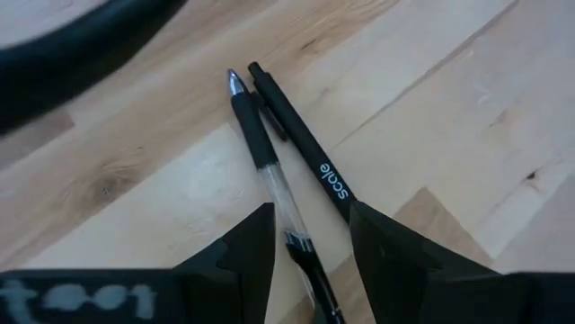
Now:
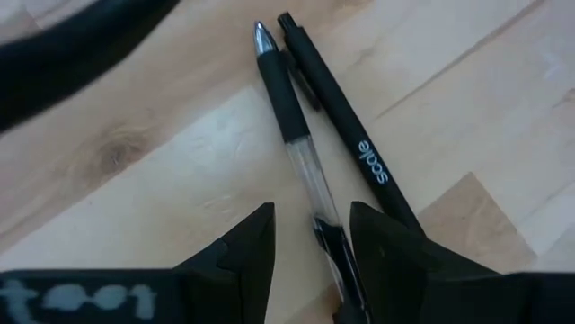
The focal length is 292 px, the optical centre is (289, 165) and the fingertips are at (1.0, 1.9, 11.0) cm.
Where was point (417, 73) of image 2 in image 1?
[370, 105]
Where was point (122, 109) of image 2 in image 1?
[115, 147]
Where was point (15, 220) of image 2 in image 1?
[13, 250]
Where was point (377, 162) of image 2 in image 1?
[338, 181]
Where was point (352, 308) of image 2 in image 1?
[324, 315]
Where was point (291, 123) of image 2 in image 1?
[262, 151]
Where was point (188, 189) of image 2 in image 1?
[173, 214]
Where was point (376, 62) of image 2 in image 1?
[335, 97]
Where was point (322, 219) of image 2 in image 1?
[292, 233]
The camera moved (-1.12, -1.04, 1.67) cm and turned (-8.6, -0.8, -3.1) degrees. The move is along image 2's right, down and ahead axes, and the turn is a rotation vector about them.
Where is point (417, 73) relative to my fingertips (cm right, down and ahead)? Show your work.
In image 1: (370, 105)
Lens distortion: small
Without the rotation = (370, 105) rotated by (8.6, 0.8, 3.1) degrees = (382, 62)
Parallax in x = 382 − 417 = -35 px
Pixels from centre = 382 − 289 = 93 px
Depth = (focal length × move right − pixels from centre × move ahead) ÷ parallax = (292 × (-1.12) − 93 × 1.67) ÷ (-35) = (-327.04 − 155.31) ÷ (-35) = -482.35 ÷ (-35) = 13.8 cm
Right of the camera = (x − centre x) × depth ÷ focal length = (417 − 289) × 13.8 ÷ 292 = 6.0 cm
Down from the camera = (y − centre y) × depth ÷ focal length = (73 − 165) × 13.8 ÷ 292 = -4.3 cm
Offset = (right, down, depth) − fingertips = (6.0, -4.3, 13.8) − (1.0, 1.9, 11.0) = (5.0, -6.2, 2.8) cm
Between the fingers? no
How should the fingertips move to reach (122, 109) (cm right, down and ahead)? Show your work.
In image 1: (115, 147)
Lens distortion: small
Without the rotation = (115, 147) rotated by (8.6, 0.8, 3.1) degrees = (119, 93)
Parallax in y = 93 − 109 = -16 px
Pixels from centre = 93 − 165 = -72 px
Depth = (focal length × move down − pixels from centre × move ahead) ÷ parallax = (292 × (-1.04) − (-72) × 1.67) ÷ (-16) = (-303.68 − (-120.24)) ÷ (-16) = -183.44 ÷ (-16) = 11.5 cm
Right of the camera = (x − centre x) × depth ÷ focal length = (122 − 289) × 11.5 ÷ 292 = -6.6 cm
Down from the camera = (y − centre y) × depth ÷ focal length = (109 − 165) × 11.5 ÷ 292 = -2.2 cm
Offset = (right, down, depth) − fingertips = (-6.6, -2.2, 11.5) − (1.0, 1.9, 11.0) = (-7.6, -4.1, 0.5) cm
Between the fingers? no
